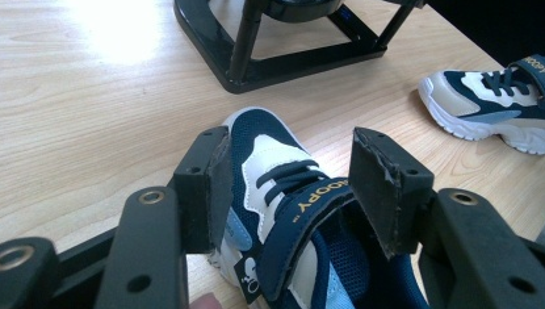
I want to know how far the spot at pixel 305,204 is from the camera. 135 millimetres
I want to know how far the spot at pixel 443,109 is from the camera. 344 millimetres
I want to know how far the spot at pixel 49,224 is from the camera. 175 millimetres
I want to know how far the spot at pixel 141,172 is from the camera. 210 millimetres
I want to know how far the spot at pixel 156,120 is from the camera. 238 millimetres
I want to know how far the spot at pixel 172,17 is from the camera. 318 millimetres
